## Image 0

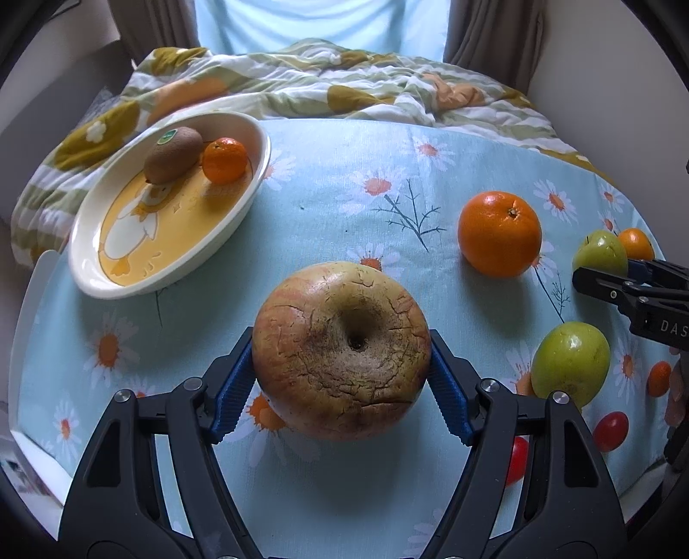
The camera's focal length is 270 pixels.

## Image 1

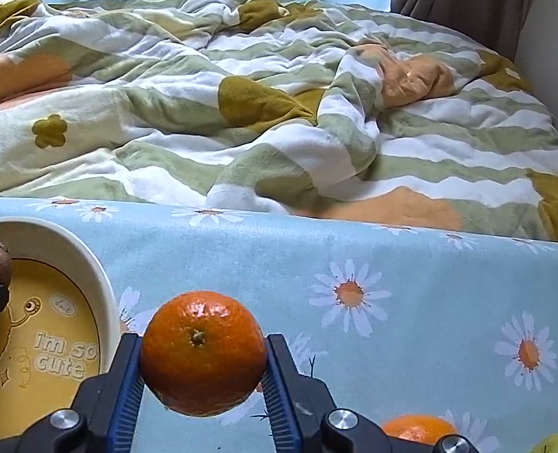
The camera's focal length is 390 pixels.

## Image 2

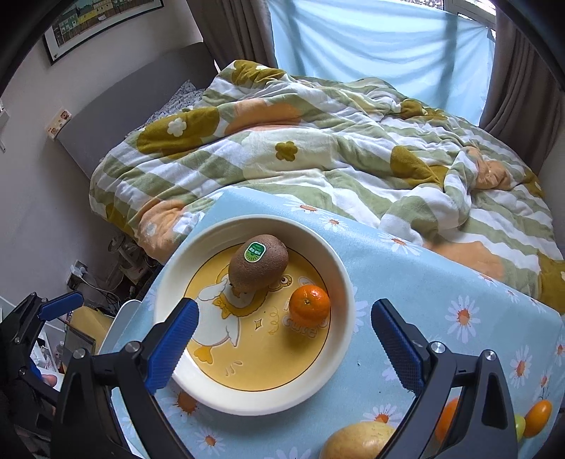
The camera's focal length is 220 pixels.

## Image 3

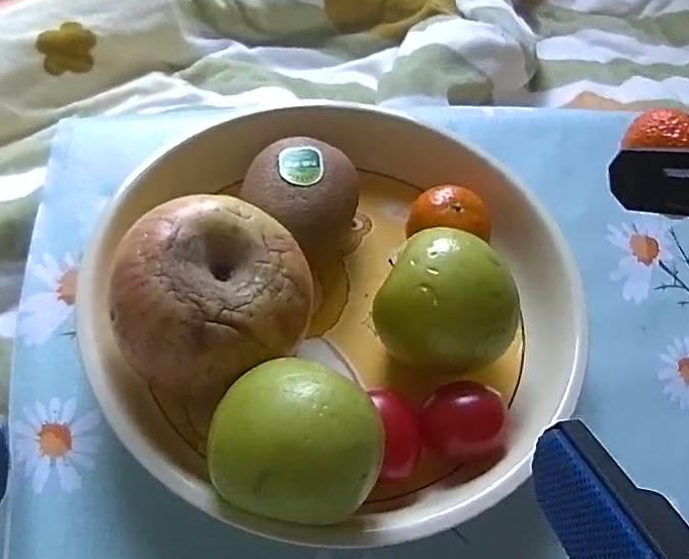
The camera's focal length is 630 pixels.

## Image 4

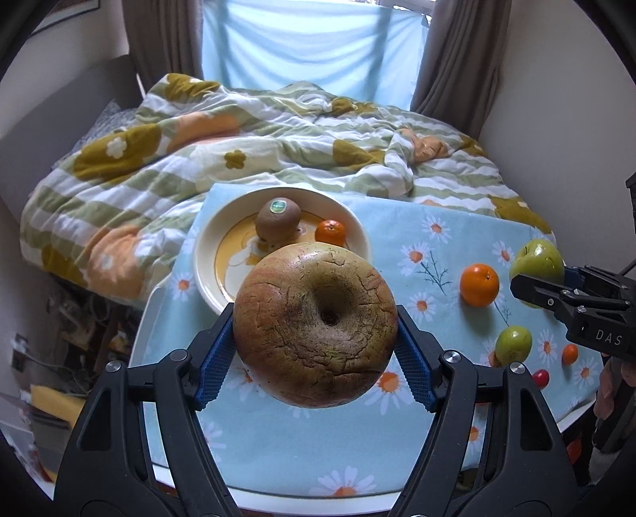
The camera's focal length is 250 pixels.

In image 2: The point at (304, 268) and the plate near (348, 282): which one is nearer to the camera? That's the plate near (348, 282).
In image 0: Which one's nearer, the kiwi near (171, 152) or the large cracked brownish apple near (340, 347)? The large cracked brownish apple, I think.
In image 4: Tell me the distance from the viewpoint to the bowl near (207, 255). Looks like 26.2 cm.
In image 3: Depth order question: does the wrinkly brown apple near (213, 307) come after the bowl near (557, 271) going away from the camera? No
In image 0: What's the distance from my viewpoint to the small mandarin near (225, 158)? About 17.1 cm.
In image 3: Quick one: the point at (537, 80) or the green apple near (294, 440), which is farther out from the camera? The point at (537, 80) is further away.
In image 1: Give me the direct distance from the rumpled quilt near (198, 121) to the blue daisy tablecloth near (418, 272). roughly 46.7 cm
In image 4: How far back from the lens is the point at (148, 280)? It's about 47.5 cm away.
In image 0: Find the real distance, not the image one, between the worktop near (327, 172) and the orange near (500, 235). Around 13.9 cm, point to point.
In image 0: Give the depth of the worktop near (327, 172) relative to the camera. About 20.7 cm from the camera.
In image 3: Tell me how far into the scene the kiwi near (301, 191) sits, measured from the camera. Around 24.8 cm.
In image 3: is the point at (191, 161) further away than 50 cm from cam No
